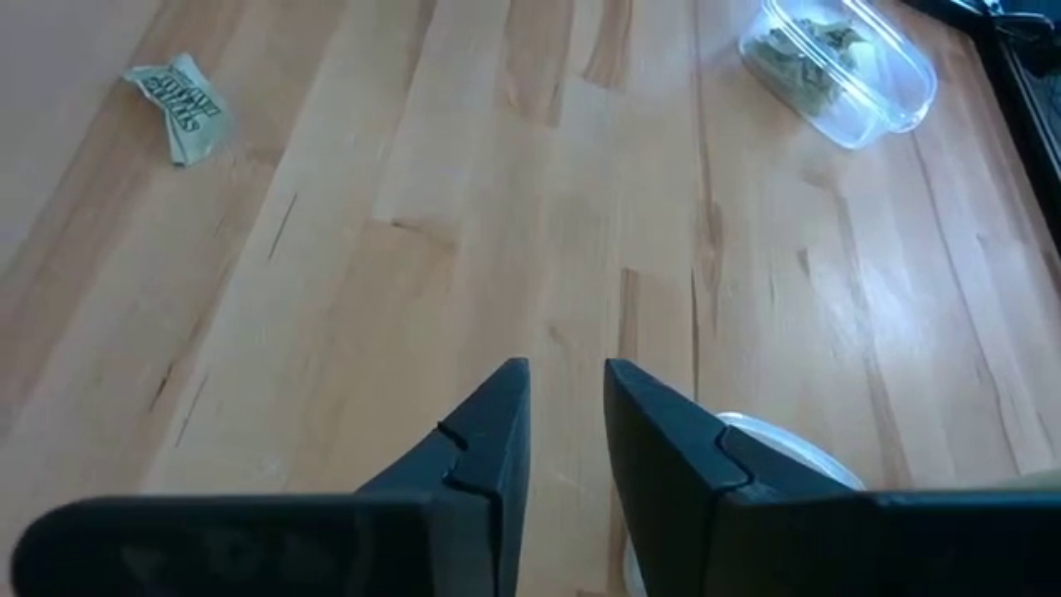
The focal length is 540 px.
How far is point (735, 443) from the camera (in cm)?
7.2
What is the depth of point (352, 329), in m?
0.230
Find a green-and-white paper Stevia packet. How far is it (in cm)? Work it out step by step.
Location: (174, 85)
Edge pixels: (160, 66), (210, 151)
Span in pixels = √((210 - 160)² + (151 - 66)²) = 99 px
Physical span ≈ 4.6 cm
Distance from the camera = focal length · physical span / span in pixels = 540 · 4.6 / 99 = 25.1 cm
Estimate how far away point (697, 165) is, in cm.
34.4
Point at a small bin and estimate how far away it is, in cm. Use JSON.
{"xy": [831, 57], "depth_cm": 37.4}
